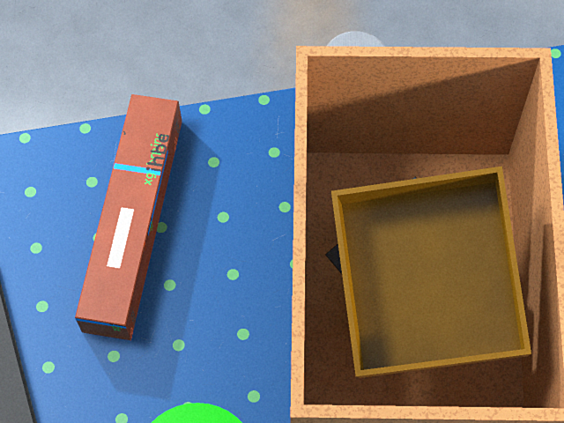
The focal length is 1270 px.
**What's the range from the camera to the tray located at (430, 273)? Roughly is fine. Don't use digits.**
ninety-six centimetres

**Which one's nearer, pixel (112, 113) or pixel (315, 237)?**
pixel (315, 237)

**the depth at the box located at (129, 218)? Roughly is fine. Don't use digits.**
one hundred nine centimetres

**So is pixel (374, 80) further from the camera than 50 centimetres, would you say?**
yes

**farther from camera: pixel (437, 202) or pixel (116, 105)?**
pixel (116, 105)

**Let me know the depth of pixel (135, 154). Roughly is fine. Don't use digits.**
one hundred eleven centimetres

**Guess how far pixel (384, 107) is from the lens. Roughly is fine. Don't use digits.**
one hundred eight centimetres

